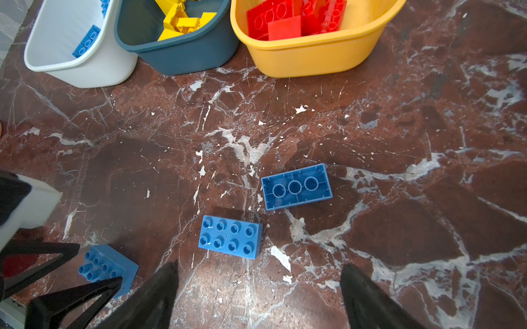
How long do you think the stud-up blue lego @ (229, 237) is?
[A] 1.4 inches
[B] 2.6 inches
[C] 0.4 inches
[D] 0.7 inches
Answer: [B] 2.6 inches
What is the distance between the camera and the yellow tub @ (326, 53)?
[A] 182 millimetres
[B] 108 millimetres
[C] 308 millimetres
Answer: [A] 182 millimetres
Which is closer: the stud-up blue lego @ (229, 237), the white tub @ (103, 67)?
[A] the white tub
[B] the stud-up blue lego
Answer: [B] the stud-up blue lego
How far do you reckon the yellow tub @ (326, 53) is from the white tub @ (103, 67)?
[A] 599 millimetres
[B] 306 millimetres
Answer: [B] 306 millimetres
